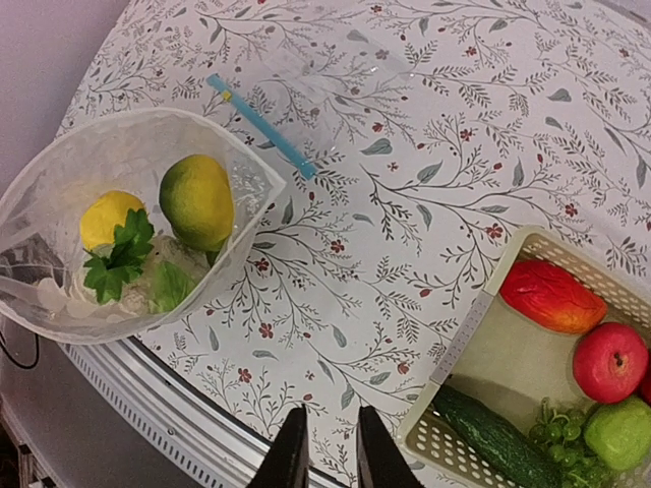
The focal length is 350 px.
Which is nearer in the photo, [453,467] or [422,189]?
[453,467]

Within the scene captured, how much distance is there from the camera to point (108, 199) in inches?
10.94

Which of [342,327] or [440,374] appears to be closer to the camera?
[440,374]

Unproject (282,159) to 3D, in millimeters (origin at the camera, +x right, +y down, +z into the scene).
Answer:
(-52, -96, 393)

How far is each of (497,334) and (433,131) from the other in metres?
0.220

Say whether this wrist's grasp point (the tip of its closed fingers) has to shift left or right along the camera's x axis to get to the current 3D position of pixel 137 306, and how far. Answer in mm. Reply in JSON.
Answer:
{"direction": "left", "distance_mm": 134}

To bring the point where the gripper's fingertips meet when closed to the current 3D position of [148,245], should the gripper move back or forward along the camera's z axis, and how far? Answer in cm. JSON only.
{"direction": "forward", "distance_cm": 13.4}

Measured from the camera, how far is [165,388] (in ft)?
1.332

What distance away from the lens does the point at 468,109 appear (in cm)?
33.9

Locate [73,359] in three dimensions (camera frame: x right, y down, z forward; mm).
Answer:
(-440, 203, 468)

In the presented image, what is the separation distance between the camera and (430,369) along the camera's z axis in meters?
0.322

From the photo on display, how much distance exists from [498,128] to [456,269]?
0.524 ft

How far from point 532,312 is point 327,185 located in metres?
0.244

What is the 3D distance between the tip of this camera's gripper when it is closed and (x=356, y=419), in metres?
0.279

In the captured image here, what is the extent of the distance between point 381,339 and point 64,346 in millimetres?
550

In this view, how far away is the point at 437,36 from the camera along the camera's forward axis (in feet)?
1.171

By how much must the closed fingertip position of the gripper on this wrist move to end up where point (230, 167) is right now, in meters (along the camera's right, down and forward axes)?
(-0.072, -0.107, 0.151)

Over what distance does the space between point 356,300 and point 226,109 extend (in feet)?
0.972

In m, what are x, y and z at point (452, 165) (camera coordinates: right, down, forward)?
(0.130, -0.080, 0.339)

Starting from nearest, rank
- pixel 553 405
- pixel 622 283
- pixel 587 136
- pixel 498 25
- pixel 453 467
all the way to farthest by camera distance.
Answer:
1. pixel 622 283
2. pixel 453 467
3. pixel 553 405
4. pixel 587 136
5. pixel 498 25

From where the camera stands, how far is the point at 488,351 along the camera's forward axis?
30.5cm

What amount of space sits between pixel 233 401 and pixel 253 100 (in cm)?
37.5

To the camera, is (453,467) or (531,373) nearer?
(453,467)

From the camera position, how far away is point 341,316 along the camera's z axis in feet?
1.161

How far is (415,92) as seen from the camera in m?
0.358

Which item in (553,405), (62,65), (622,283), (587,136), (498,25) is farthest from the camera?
(62,65)

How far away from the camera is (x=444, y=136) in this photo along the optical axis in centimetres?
34.4
